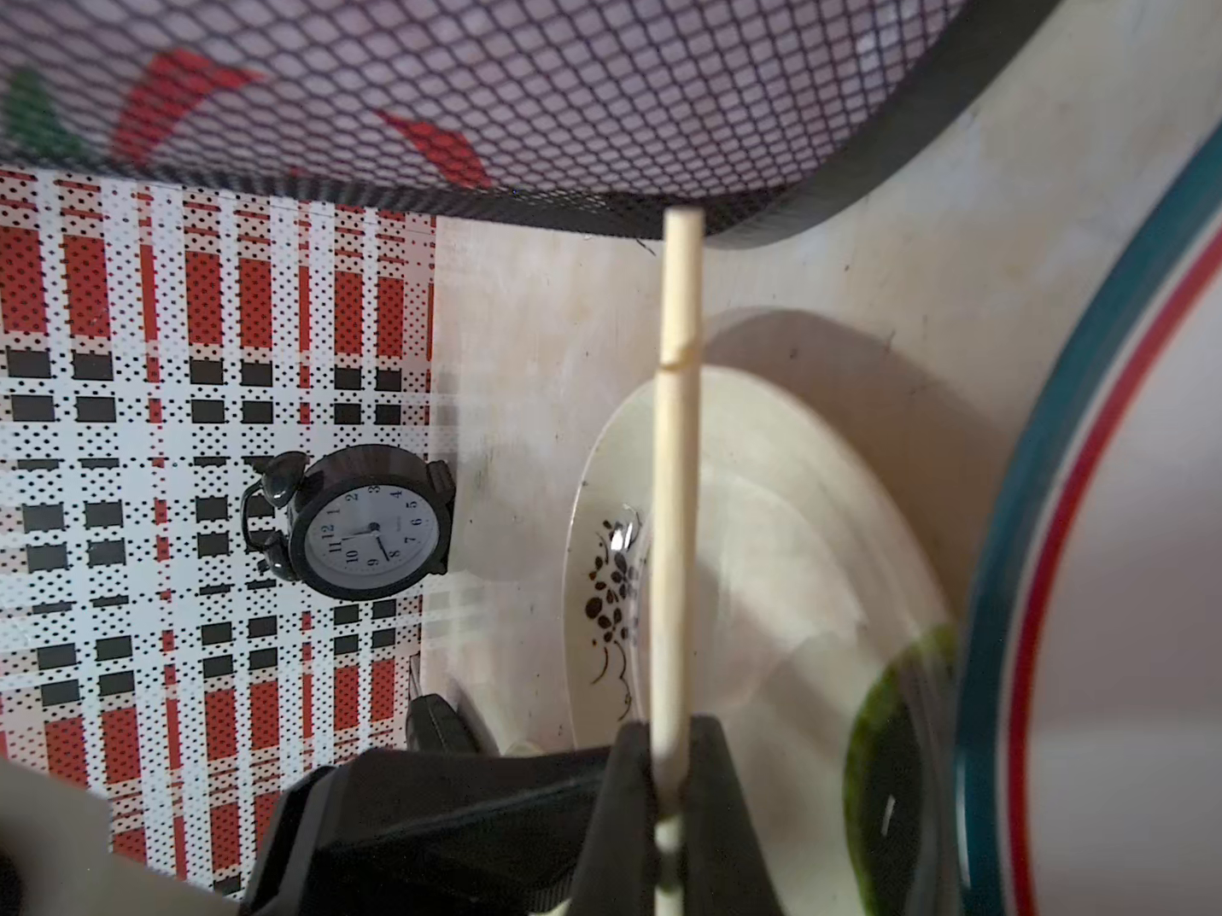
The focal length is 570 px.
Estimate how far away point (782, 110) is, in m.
0.10
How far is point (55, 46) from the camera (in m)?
0.07
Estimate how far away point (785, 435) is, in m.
0.12
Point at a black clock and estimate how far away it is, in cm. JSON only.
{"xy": [365, 506], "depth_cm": 40.4}
